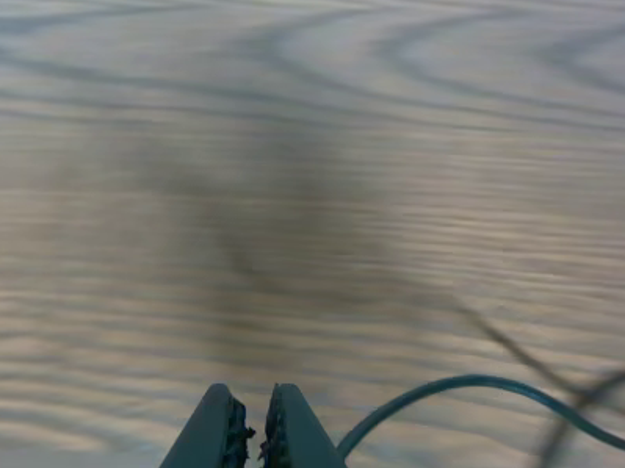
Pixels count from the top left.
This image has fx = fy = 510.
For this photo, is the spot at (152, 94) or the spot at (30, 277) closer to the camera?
Of the spot at (152, 94) and the spot at (30, 277), the one in front from the camera's view is the spot at (30, 277).

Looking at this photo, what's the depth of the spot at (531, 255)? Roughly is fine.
The estimated depth of the spot at (531, 255) from the camera is 30 cm.

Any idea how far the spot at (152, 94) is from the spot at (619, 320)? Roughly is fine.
Measured in 3D, the distance from the spot at (152, 94) to the spot at (619, 320) is 30 cm.

